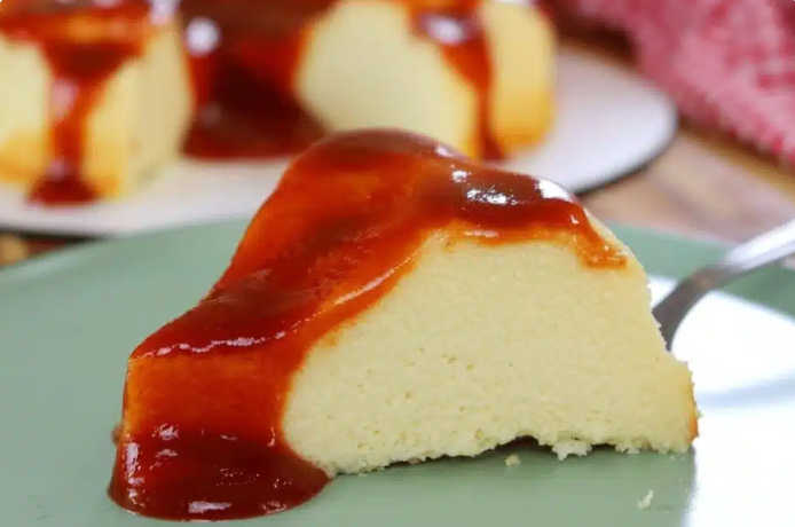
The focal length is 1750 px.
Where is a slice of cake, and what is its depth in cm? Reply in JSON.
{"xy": [394, 336], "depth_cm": 29.4}
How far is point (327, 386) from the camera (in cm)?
29.3
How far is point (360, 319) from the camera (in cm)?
29.2
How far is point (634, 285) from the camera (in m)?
0.30
